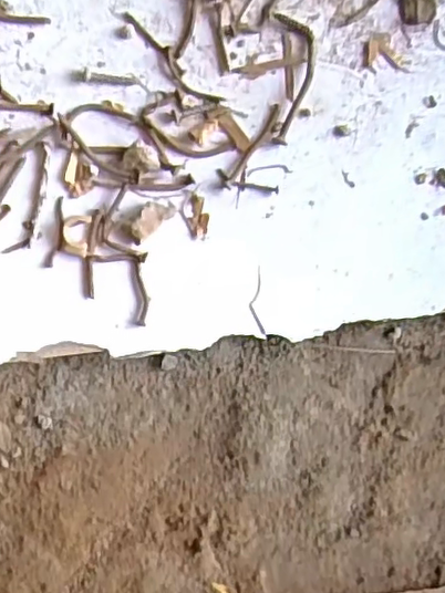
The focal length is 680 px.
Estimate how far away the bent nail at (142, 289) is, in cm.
31.6
